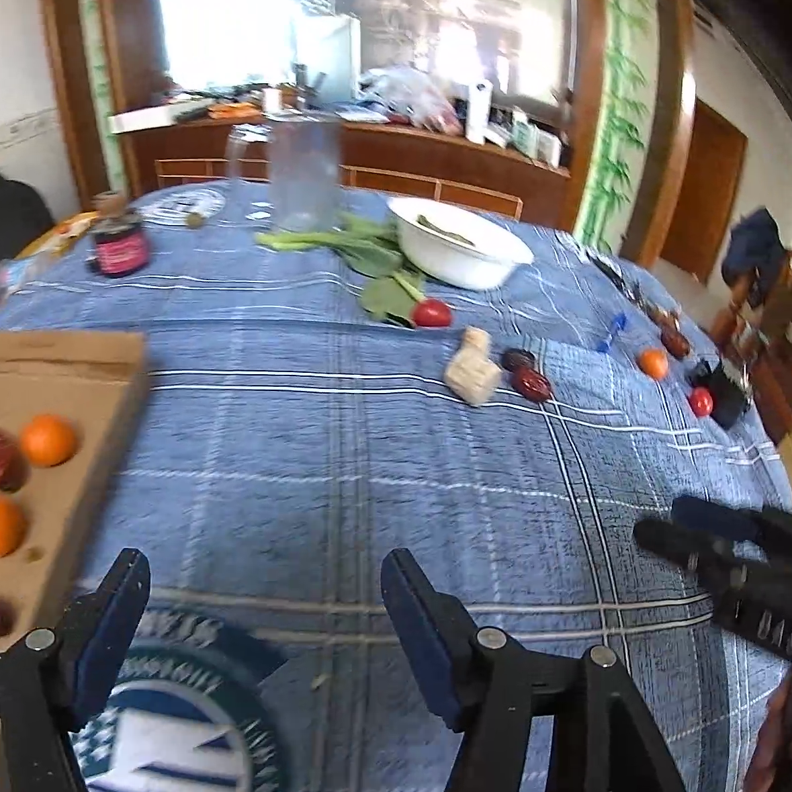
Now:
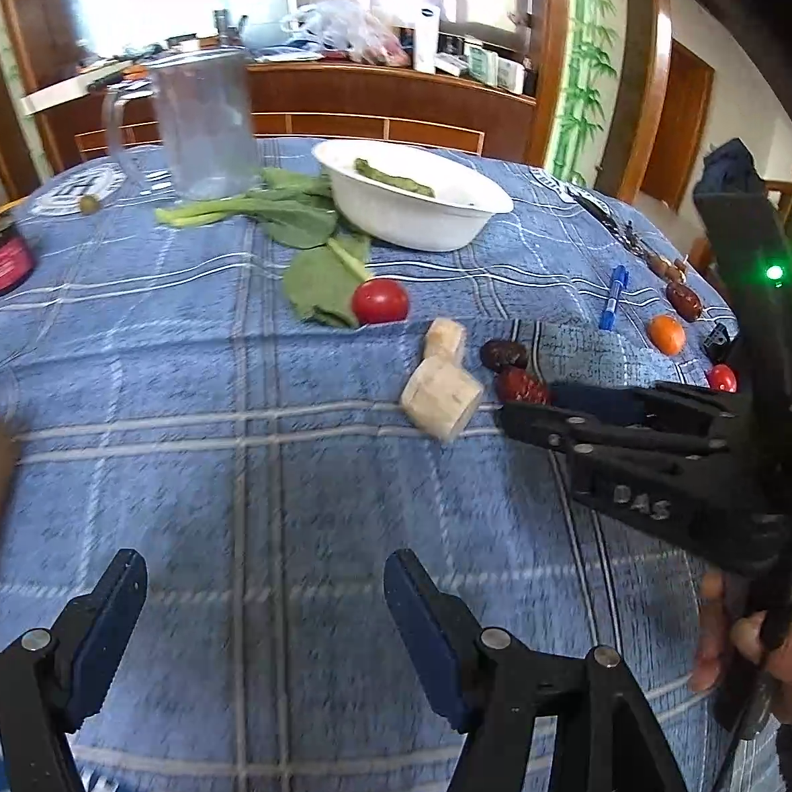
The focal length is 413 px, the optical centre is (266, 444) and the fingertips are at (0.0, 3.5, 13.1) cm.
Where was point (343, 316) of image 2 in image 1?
[405, 320]
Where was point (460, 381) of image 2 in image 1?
[485, 362]
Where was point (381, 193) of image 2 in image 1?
[436, 241]
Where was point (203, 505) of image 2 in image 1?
[307, 425]
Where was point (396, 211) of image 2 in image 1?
[445, 256]
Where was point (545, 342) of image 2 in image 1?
[549, 355]
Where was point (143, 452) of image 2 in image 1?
[261, 390]
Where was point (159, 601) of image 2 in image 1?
[274, 481]
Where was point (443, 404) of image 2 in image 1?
[473, 375]
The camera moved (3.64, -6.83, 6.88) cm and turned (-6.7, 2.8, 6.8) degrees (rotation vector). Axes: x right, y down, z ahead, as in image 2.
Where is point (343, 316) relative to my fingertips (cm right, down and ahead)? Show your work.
Same point in image 1: (405, 320)
Lens distortion: too large to triangulate
Estimated depth ≈ 20.5 cm
Right of the camera ≈ 4.0 cm
Down from the camera ≈ -6.7 cm
Offset = (right, down, depth) − fingertips = (4.0, -6.7, 20.5) − (0.0, 3.5, 13.1) = (4.0, -10.2, 7.4) cm
Between the fingers? no
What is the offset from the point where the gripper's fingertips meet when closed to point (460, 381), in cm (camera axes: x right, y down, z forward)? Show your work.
Same point in image 1: (485, 362)
Lens distortion: too large to triangulate
Estimated depth ≈ 16.5 cm
Right of the camera ≈ 8.5 cm
Down from the camera ≈ -2.8 cm
Offset = (right, down, depth) − fingertips = (8.5, -2.8, 16.5) − (0.0, 3.5, 13.1) = (8.5, -6.3, 3.4) cm
Between the fingers? no
